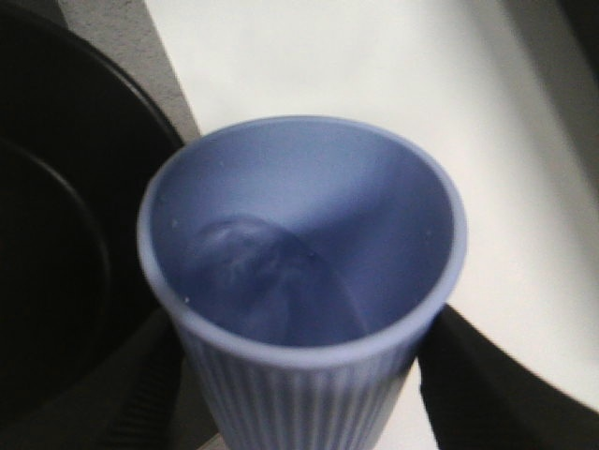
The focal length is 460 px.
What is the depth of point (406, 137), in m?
0.355
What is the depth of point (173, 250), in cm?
13.1
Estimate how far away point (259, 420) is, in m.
0.109
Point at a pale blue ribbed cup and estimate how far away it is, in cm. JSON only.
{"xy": [365, 201], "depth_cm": 15.5}
